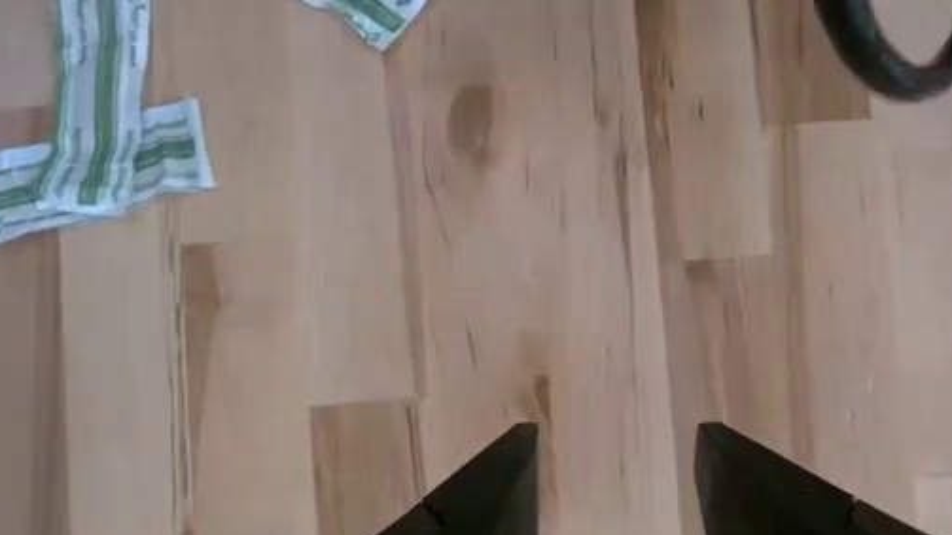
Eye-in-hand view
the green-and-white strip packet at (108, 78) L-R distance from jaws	Left 18.1 cm
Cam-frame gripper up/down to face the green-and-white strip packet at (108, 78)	Up
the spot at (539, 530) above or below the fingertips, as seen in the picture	Below
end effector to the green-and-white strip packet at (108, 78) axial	15.2 cm
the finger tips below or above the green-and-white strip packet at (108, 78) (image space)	Below
